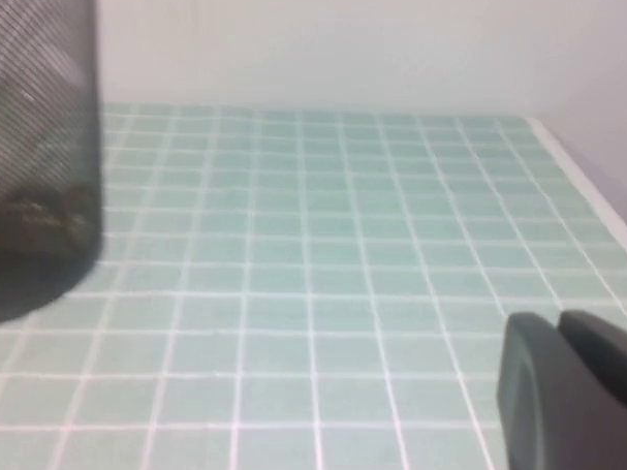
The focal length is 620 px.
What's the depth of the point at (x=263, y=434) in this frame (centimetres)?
approx. 35.4 cm
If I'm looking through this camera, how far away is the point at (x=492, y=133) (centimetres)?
approx. 73.9 cm
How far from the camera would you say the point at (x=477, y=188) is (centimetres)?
approx. 62.3 cm
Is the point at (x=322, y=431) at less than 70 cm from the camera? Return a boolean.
true
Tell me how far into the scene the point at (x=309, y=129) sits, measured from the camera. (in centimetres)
approx. 72.1 cm
